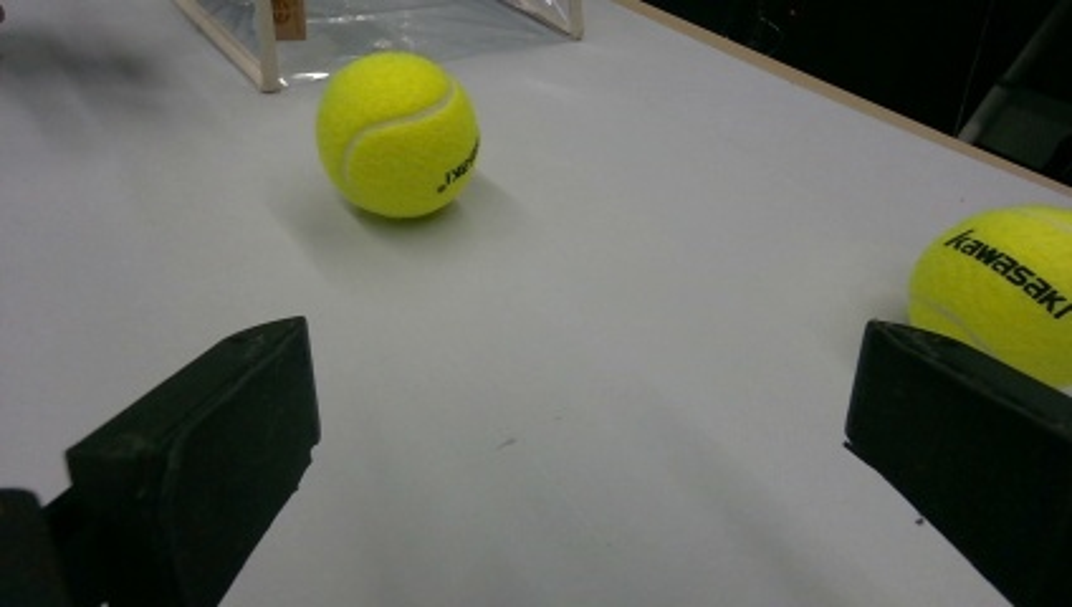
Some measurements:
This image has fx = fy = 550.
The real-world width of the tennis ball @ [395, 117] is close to 62 millimeters.
